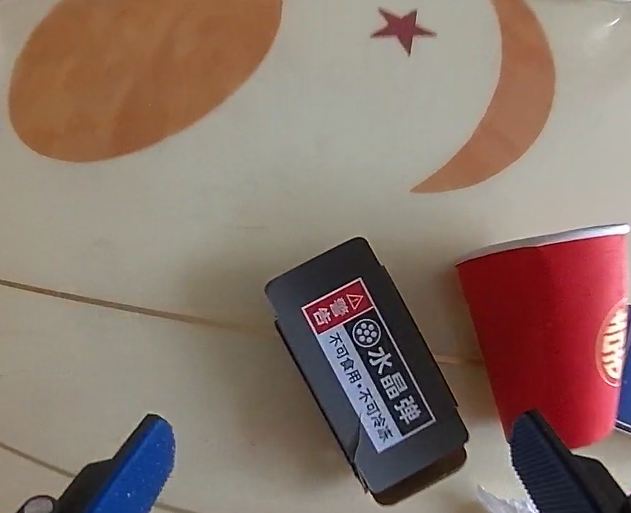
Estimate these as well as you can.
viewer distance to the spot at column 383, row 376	17.0 cm.
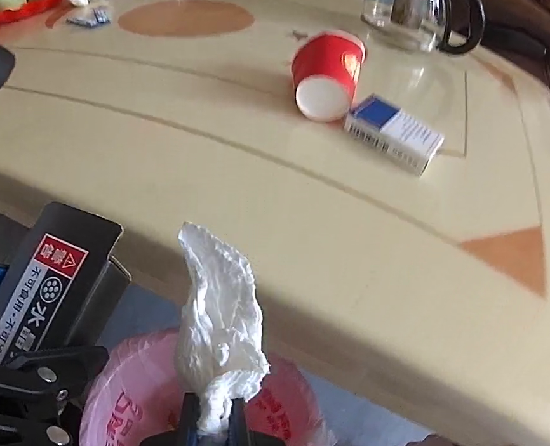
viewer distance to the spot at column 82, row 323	13.9 cm.
